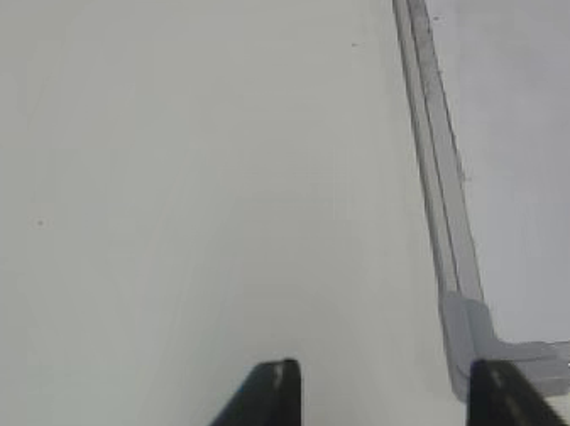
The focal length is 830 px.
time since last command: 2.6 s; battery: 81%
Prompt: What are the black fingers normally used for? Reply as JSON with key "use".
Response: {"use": "gripping objects"}

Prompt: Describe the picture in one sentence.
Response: Two dark gripper fingers are at the bottom edge above a plain off-white surface, with a flat white panel with a grey frame and rounded corner piece on the right.

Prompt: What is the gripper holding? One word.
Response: Nothing

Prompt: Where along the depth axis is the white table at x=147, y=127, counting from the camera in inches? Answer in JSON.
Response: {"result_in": 19.3}

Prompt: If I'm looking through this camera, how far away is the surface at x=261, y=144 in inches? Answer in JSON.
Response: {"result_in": 18.5}

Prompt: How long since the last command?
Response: It has been 2.6 s since the last command.

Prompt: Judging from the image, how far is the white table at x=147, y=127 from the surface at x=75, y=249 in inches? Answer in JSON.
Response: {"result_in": 3.4}

